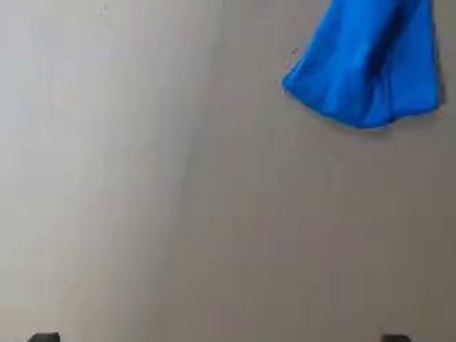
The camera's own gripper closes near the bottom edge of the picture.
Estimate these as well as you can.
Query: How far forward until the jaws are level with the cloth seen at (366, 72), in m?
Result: 0.399
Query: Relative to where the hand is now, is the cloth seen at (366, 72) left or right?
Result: right
